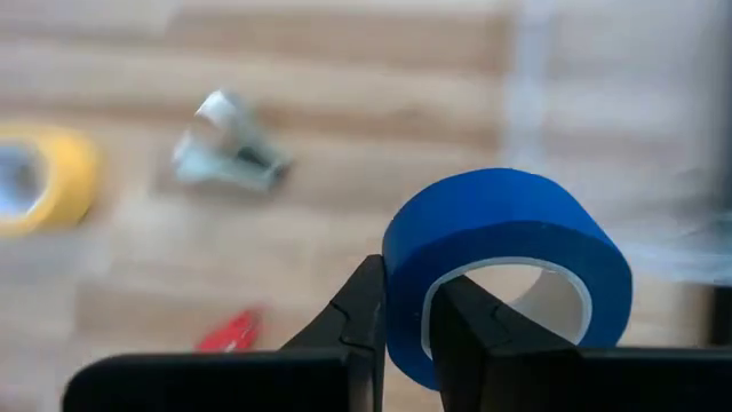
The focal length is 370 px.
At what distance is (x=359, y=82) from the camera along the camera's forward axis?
8.61 inches

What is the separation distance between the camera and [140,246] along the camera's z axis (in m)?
0.22

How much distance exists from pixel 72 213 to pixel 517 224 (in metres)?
0.25

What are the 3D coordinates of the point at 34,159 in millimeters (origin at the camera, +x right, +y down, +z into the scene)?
(-204, -28, 221)

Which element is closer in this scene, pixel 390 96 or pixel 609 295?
pixel 609 295

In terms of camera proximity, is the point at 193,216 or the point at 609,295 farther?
the point at 193,216

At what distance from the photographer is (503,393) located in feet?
0.18

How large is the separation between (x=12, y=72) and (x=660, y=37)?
1.271ft

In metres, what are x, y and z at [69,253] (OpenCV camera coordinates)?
(-0.186, 0.028, 0.223)

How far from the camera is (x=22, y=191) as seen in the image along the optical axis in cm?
21.9

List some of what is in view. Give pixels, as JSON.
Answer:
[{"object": "dark blue tape roll", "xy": [510, 269]}]

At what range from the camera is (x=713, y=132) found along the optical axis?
0.21m

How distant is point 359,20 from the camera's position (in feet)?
0.71

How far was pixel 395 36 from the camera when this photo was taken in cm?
21.8

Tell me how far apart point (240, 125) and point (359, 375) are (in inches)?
8.09

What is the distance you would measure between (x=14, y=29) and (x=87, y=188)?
10.6 centimetres

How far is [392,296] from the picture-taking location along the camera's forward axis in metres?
0.09
